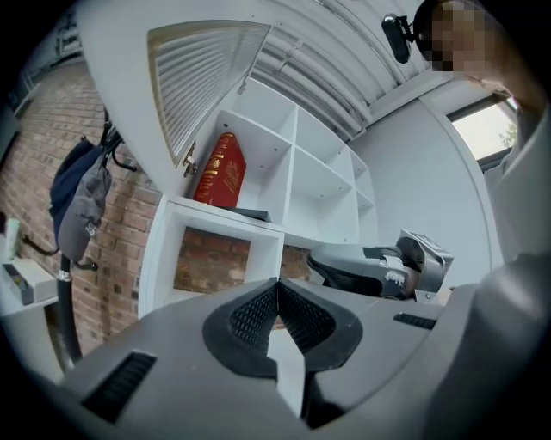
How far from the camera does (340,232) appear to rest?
646 mm

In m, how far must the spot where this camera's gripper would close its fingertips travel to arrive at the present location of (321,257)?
0.049

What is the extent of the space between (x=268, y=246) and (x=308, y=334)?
0.325m

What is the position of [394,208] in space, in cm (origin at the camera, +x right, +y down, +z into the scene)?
(106.5, -8.9, 93.1)

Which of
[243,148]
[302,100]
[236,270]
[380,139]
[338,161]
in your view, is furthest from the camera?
[380,139]

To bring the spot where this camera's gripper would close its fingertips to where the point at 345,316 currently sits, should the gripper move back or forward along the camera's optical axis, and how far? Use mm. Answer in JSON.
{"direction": "back", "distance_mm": 57}

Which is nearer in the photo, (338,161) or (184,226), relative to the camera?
(184,226)

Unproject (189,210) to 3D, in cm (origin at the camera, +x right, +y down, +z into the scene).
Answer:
(-18.5, -1.8, 24.9)

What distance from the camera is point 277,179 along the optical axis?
47.6 cm

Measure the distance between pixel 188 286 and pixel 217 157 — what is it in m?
0.517

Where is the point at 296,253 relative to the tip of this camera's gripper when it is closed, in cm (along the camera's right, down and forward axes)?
(11.3, 15.5, 64.4)

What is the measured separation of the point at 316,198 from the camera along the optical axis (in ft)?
2.700

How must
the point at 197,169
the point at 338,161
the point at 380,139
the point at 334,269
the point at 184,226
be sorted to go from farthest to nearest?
the point at 380,139 > the point at 338,161 > the point at 184,226 > the point at 197,169 > the point at 334,269

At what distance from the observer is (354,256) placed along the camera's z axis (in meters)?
0.120

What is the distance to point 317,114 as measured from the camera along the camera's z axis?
116.8cm

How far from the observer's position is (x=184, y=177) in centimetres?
27.8

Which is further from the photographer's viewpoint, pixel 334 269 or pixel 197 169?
pixel 197 169

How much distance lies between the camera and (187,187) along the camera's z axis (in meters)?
0.325

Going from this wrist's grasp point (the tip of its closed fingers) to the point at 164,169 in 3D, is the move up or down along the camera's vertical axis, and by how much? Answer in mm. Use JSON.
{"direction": "up", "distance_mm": 133}

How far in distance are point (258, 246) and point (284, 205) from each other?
18.3 cm

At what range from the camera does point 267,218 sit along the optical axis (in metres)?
0.308

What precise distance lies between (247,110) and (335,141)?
55.9 centimetres

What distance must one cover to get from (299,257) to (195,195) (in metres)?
0.642

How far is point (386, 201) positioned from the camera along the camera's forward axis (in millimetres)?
1009

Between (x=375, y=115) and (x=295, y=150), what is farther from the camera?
(x=375, y=115)

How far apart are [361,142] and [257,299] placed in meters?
1.999

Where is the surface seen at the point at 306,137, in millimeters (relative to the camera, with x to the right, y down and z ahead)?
(184, -503, 716)
